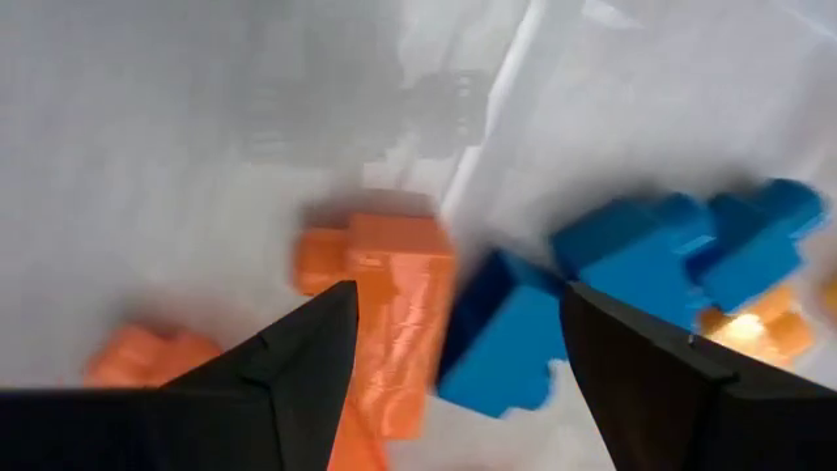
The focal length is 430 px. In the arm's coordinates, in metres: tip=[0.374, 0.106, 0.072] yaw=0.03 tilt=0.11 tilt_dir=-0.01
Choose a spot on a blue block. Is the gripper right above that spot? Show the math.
Blue block: at (514, 343)
Spot straight below the gripper: (430, 231)
Error right in the image ~ 0.035 m
Error up in the image ~ -0.048 m
Image right, in the arm's axes = (cos(yaw), sin(yaw)) = (cos(0.03), sin(0.03)) = (1.000, 0.030)
Image up, in the arm's axes = (-sin(yaw), cos(yaw)) = (-0.030, 1.000)
Move = error right * image right + error up * image up = 0.035 * (1.000, 0.030) + (-0.048) * (-0.030, 1.000) = (0.036, -0.047) m
Target = tip + move = (0.374, 0.106) + (0.036, -0.047) = (0.410, 0.059) m
Distance to move = sqrt(0.036**2 + (-0.047)**2) = 0.059 m
Lined up (within 0.02 m)? 0.059 >= 0.02, so no
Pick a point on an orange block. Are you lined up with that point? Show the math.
Orange block: at (391, 314)
Spot straight below the gripper: (430, 231)
Error right in the image ~ -0.015 m
Error up in the image ~ -0.029 m
Image right, in the arm's axes = (cos(yaw), sin(yaw)) = (cos(0.03), sin(0.03)) = (1.000, 0.030)
Image up, in the arm's axes = (-sin(yaw), cos(yaw)) = (-0.030, 1.000)
Move = error right * image right + error up * image up = -0.015 * (1.000, 0.030) + (-0.029) * (-0.030, 1.000) = (-0.014, -0.029) m
Target = tip + move = (0.374, 0.106) + (-0.014, -0.029) = (0.360, 0.077) m
Distance to move = sqrt((-0.014)**2 + (-0.029)**2) = 0.032 m
Lined up (within 0.02 m)? 0.032 >= 0.02, so no
